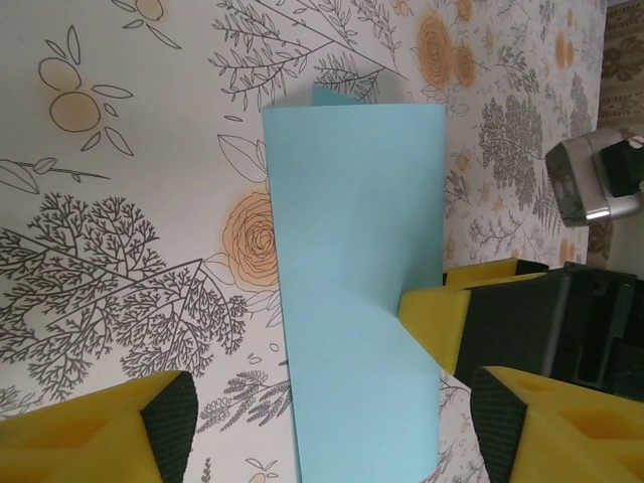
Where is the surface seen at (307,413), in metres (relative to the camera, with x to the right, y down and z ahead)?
(-0.008, 0.080, 0.183)

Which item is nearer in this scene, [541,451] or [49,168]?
[541,451]

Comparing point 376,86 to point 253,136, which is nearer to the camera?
point 253,136

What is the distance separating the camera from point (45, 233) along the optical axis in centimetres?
10.8

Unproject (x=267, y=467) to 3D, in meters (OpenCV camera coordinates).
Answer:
(-0.025, 0.098, 0.170)

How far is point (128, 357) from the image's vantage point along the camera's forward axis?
12.6 cm

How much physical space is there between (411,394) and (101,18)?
0.211m

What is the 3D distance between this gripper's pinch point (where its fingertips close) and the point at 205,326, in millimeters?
69

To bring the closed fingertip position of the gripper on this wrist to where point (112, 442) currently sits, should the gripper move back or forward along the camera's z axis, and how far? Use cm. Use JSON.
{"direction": "back", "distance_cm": 3.2}

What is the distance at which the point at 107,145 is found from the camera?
0.385 ft

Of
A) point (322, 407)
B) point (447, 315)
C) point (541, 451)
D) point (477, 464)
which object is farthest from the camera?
point (477, 464)

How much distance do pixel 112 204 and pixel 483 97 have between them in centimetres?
27.8

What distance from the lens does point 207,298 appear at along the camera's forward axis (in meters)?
0.145

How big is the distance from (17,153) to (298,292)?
0.109 metres

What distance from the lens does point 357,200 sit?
0.180m

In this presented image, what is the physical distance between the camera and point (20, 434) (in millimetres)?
64

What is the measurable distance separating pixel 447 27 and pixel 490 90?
7.6 cm

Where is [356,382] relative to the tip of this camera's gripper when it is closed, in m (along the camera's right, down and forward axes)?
(0.014, 0.035, 0.100)

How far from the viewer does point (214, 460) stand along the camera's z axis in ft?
0.495

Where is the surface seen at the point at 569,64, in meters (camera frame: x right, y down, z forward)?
(0.289, -0.210, 0.459)

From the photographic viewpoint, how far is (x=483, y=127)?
0.303 m

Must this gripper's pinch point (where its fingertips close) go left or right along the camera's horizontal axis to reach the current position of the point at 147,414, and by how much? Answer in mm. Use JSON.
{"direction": "left", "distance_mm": 35}

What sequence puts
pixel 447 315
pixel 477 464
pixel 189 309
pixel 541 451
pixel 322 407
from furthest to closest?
1. pixel 477 464
2. pixel 322 407
3. pixel 447 315
4. pixel 189 309
5. pixel 541 451

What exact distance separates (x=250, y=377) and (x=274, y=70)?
126 millimetres

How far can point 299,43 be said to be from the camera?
168 mm

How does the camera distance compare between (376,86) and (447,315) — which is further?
(376,86)

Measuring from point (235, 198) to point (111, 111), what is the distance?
1.99 inches
